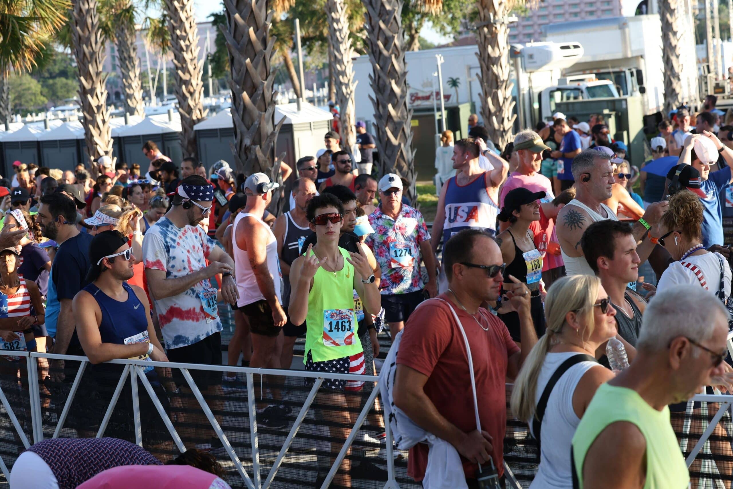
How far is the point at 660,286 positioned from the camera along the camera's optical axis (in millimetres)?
9148

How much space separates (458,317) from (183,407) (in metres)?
3.47

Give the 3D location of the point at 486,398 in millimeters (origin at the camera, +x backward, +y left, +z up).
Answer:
(-6559, -496, -636)

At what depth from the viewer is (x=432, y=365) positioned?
20.6 feet

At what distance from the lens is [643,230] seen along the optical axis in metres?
10.9

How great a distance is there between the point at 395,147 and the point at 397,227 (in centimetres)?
841

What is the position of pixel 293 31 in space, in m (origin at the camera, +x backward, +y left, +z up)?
(-71.87, 3.30, 9.59)

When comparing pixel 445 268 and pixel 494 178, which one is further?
pixel 494 178

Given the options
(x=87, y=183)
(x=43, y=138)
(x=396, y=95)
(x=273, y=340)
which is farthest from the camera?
(x=43, y=138)

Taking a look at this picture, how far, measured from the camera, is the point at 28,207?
1830 cm

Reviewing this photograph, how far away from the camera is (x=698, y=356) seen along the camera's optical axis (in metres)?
4.17

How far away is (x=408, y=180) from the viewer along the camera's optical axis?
21.8m

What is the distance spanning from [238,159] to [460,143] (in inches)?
143

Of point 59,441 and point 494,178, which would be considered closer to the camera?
point 59,441

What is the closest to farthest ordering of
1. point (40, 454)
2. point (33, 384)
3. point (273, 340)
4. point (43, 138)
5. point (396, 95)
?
point (40, 454), point (33, 384), point (273, 340), point (396, 95), point (43, 138)

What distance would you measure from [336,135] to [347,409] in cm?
1800

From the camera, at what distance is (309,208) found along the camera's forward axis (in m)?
10.4

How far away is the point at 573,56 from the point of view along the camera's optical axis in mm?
44469

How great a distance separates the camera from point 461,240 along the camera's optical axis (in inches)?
265

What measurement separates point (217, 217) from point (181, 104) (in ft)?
48.4

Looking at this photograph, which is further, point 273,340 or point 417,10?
point 417,10

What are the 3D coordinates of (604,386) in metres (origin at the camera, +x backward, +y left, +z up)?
(-4.39, -0.66, -0.39)

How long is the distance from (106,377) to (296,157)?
2336cm
